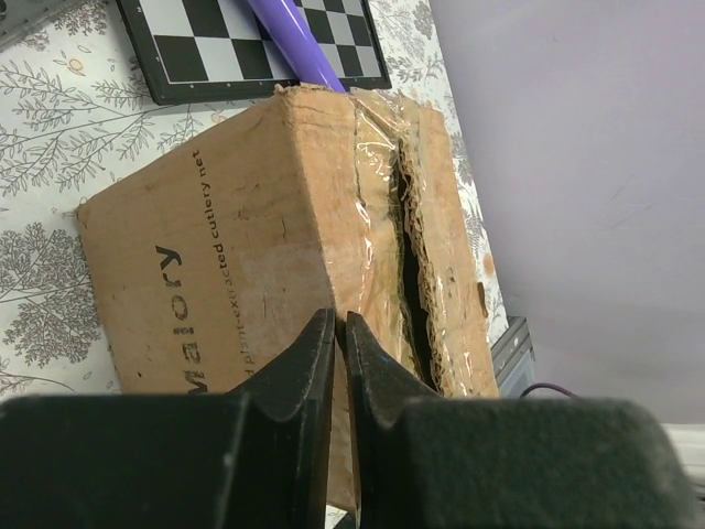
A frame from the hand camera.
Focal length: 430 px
Q1. If the fingertips moved straight toward the box at pixel column 270, row 220 and could travel 2cm, would they reach it?
A1. Nope.

Q2. does moving the box at pixel column 270, row 220 to the purple stand at pixel column 280, row 17 mean bringing it closer to the camera or farther from the camera?
A2. Farther.

Q3. Direction in the image for moving the purple stand at pixel column 280, row 17 to the box at pixel column 270, row 220? Answer up or down.
A3. Down.

Q4. gripper close to the purple stand at pixel column 280, row 17: should it move right or left to back off?
A4. Right.

